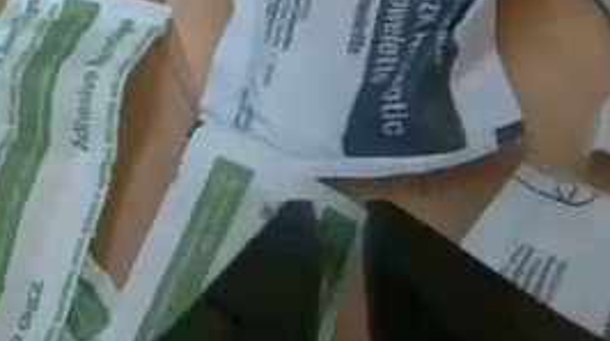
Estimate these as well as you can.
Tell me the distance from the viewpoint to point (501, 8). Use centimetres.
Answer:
12.8 cm
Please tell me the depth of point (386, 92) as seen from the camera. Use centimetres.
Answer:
12.4 cm
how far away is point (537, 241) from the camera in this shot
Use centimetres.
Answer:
11.6 cm
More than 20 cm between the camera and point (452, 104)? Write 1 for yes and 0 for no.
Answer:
0
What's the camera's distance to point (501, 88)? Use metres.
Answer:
0.122 m
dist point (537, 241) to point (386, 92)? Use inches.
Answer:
1.3 in
